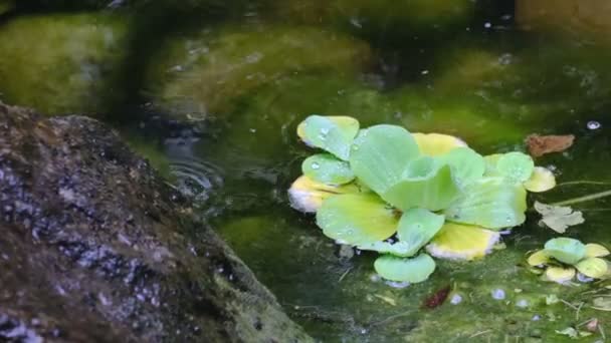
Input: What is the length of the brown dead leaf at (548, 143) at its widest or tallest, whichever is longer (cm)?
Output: ~3.0 centimeters
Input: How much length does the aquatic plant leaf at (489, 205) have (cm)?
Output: ~4.9 centimeters
